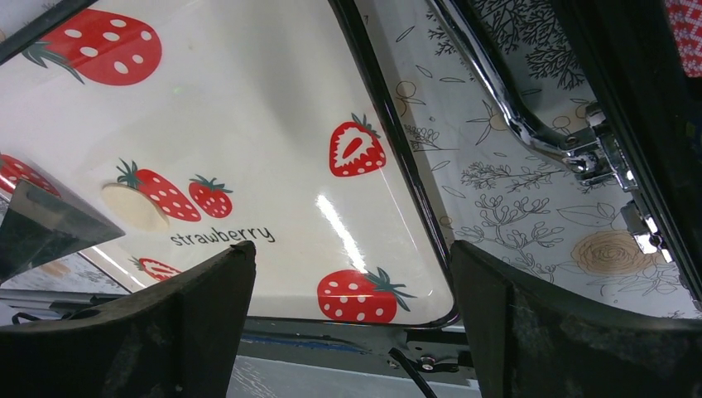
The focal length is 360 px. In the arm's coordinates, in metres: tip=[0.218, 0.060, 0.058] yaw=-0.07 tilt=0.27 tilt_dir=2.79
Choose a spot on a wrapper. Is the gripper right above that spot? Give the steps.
Wrapper: at (133, 208)
Spot straight below the gripper: (379, 167)
Gap right in the image: about -0.198 m
Gap up in the image: about -0.085 m
Image right, in the arm's axes = (cos(yaw), sin(yaw)) = (cos(-0.07), sin(-0.07)) = (0.998, -0.070)
Image up, in the arm's axes = (-sin(yaw), cos(yaw)) = (0.070, 0.998)
Move = gap right * image right + gap up * image up = -0.198 * (0.998, -0.070) + (-0.085) * (0.070, 0.998) = (-0.204, -0.071) m
Target = tip + move = (0.218, 0.060) + (-0.204, -0.071) = (0.014, -0.011) m
Distance to move = sqrt((-0.204)^2 + (-0.071)^2) = 0.216 m
Lined up (within 0.02 m)? 0.216 >= 0.02, so no
